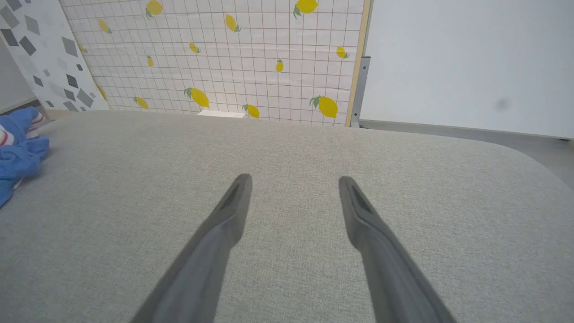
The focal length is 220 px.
**Question:** What's the additional depth of the surface at (496,172) compared with the surface at (163,189)?
(a) 4.8 centimetres
(b) 8.8 centimetres
**Answer:** a

**Question:** How much distance separates the camera from the surface at (437,215)?
(a) 25.2 centimetres
(b) 54.0 centimetres
**Answer:** a

**Question:** How much depth separates the surface at (306,17) from the surface at (304,118)?
(a) 19.8 centimetres
(b) 4.8 centimetres
(c) 9.8 centimetres
**Answer:** a

**Question:** the depth at the surface at (520,212)?
(a) 25.8 centimetres
(b) 16.4 centimetres
(c) 40.6 centimetres
**Answer:** a

